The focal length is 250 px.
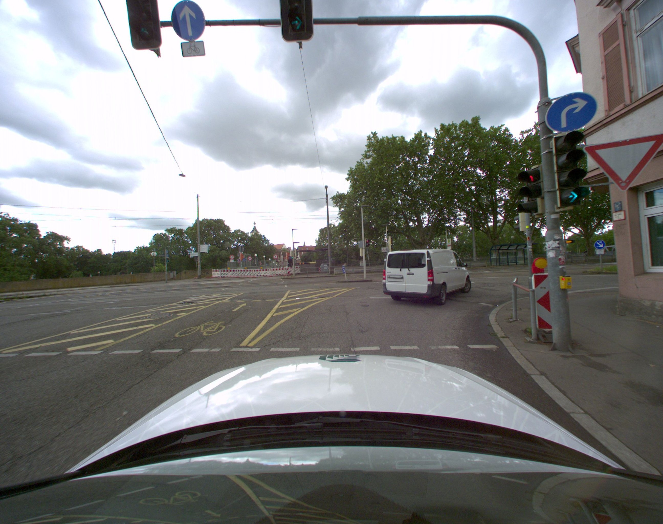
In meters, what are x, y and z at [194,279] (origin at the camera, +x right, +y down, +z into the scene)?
(-18.20, 2.38, 31.74)

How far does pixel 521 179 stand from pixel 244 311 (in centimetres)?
777

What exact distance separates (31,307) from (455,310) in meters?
19.7

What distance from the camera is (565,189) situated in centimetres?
382

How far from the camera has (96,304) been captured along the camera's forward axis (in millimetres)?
11595

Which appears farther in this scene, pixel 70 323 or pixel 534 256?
pixel 534 256

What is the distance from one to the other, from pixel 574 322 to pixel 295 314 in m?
6.68

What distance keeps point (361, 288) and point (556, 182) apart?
9.50m

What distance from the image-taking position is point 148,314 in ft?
25.6

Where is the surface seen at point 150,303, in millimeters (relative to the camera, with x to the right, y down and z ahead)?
(-8184, 1874, 10909)

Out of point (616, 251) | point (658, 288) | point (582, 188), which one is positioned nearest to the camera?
point (582, 188)

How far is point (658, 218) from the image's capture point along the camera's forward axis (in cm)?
493

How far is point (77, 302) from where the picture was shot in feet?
44.2

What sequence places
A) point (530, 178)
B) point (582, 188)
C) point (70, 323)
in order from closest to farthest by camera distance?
point (582, 188) < point (530, 178) < point (70, 323)

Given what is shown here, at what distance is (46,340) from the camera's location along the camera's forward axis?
534 centimetres

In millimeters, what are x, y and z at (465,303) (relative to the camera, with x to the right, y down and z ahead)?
(4535, 1477, 8679)

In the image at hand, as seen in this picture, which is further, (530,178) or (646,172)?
(646,172)

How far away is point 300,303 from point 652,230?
8.98 metres

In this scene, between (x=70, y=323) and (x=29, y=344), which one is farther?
(x=70, y=323)

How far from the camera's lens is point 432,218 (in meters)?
35.4

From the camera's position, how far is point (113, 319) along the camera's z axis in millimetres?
7377

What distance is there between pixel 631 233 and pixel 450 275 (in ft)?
14.5

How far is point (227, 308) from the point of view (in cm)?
850
